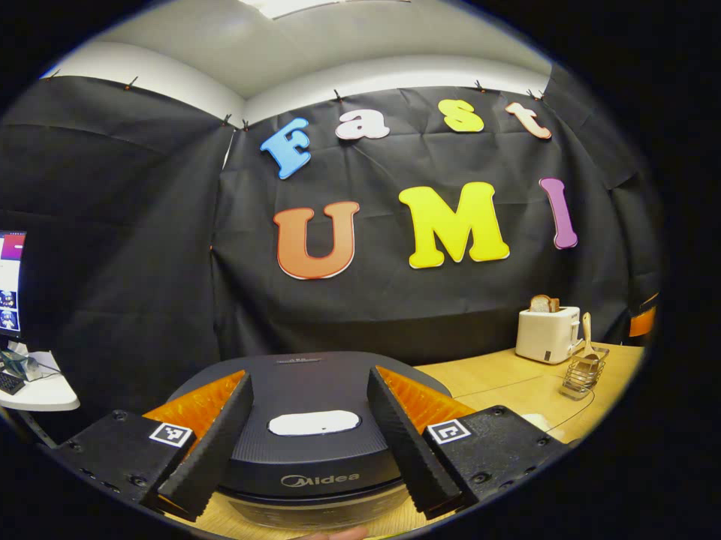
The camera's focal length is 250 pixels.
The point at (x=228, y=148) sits 94.7cm from the camera.
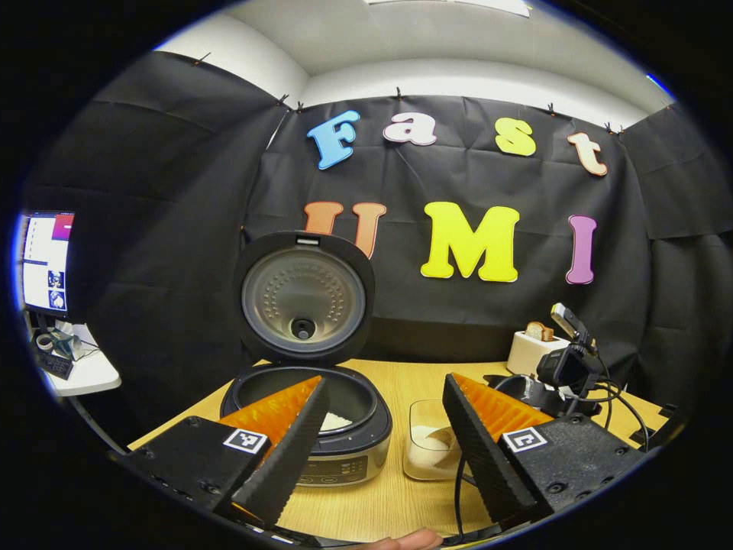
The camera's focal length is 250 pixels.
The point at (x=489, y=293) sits 74.8cm from the camera.
